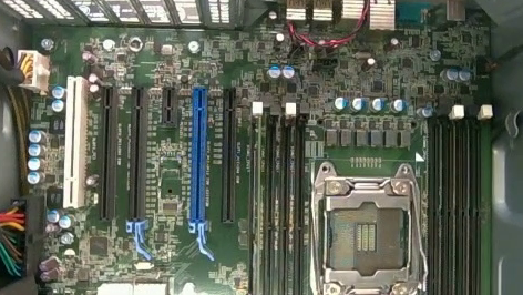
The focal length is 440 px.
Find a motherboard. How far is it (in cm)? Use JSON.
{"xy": [205, 164], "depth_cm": 30.2}
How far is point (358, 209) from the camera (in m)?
0.303
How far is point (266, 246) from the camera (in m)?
0.301
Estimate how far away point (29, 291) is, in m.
0.262
